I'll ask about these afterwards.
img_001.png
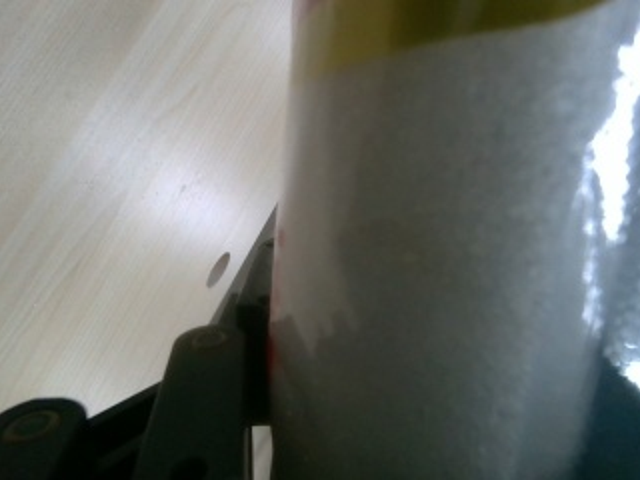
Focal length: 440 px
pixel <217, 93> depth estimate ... 33.1 centimeters.
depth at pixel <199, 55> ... 28.4 centimeters.
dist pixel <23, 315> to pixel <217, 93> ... 19.7 centimeters.
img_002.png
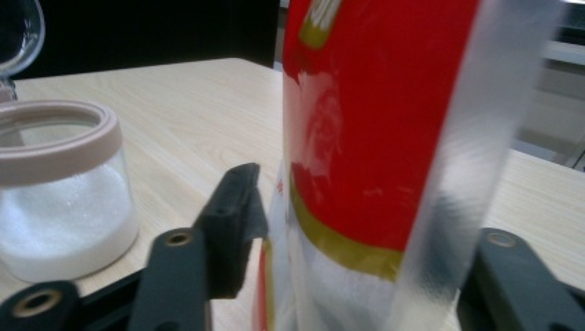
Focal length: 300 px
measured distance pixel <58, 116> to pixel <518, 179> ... 45.4 centimeters.
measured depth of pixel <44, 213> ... 15.8 centimeters.
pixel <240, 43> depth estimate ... 126.2 centimeters.
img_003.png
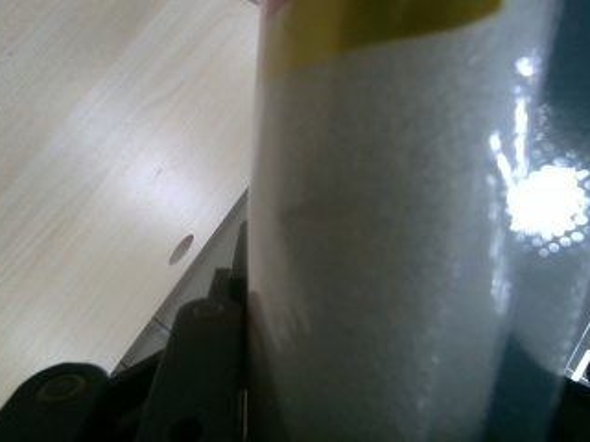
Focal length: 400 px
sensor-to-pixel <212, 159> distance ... 47.0 centimeters.
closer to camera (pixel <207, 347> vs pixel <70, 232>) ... Pixel <207, 347>.
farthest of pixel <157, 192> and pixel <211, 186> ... Pixel <211, 186>.
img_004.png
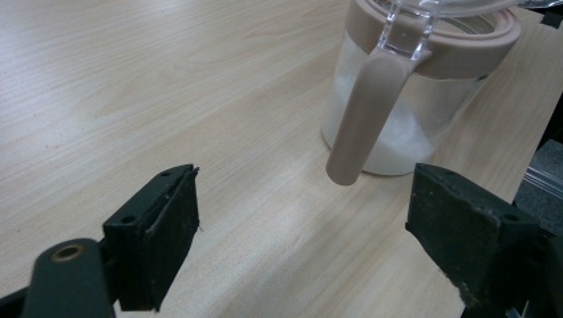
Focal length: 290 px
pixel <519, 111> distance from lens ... 25.0 centimeters.
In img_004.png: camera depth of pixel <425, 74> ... 12.6 centimeters.
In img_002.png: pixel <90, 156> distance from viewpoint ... 15.8 centimeters.
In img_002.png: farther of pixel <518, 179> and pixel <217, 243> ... Pixel <518, 179>.
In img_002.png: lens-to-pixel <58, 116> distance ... 19.0 centimeters.
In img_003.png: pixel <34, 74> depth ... 18.6 centimeters.
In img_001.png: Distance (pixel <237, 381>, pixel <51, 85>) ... 18.7 centimeters.
